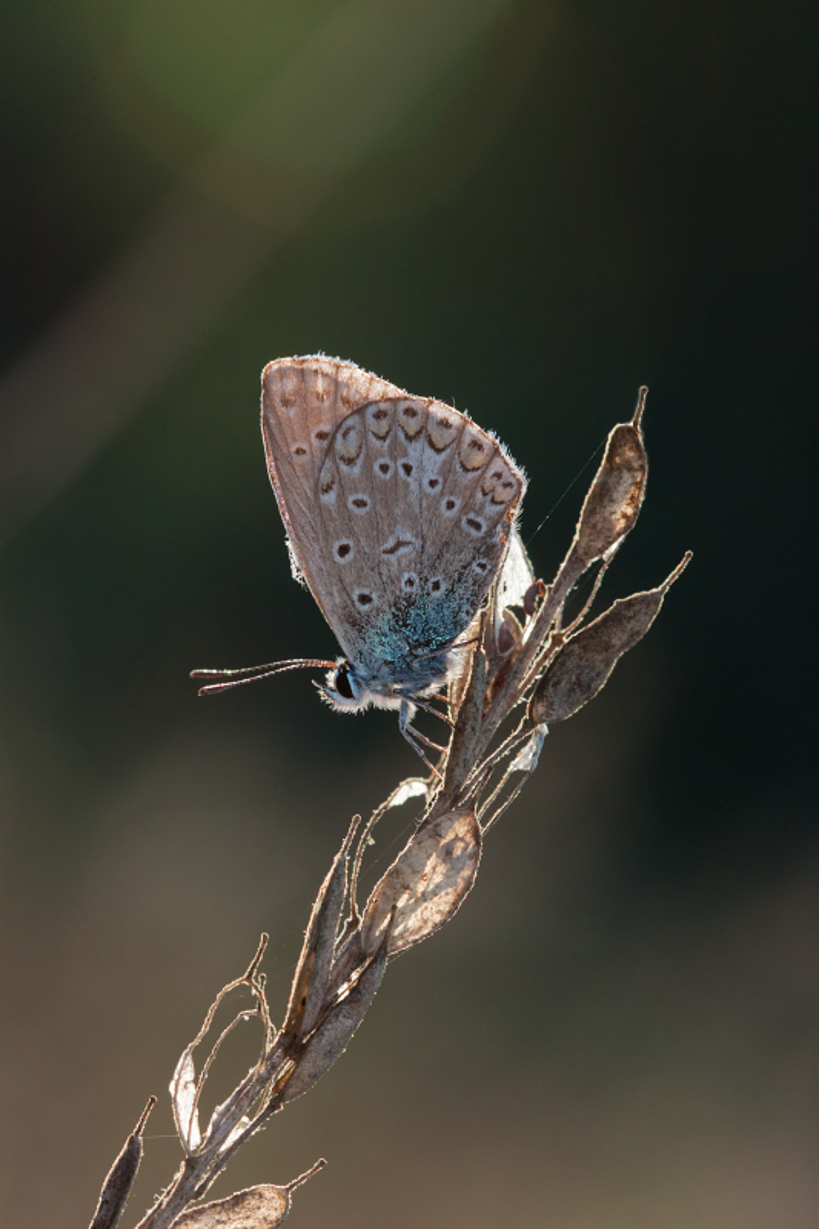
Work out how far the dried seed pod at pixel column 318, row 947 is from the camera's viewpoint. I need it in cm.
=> 5.5 cm.
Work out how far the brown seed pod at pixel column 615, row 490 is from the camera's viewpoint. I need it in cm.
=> 5.8 cm.
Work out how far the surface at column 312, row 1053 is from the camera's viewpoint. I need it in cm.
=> 5.3 cm.
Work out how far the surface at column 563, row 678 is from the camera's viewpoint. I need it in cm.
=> 5.8 cm.
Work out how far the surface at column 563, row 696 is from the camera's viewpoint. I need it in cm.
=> 5.7 cm.
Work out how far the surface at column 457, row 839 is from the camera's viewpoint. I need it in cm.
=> 5.3 cm.
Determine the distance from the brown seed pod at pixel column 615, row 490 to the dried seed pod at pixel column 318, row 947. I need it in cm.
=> Roughly 2.6 cm in a straight line.
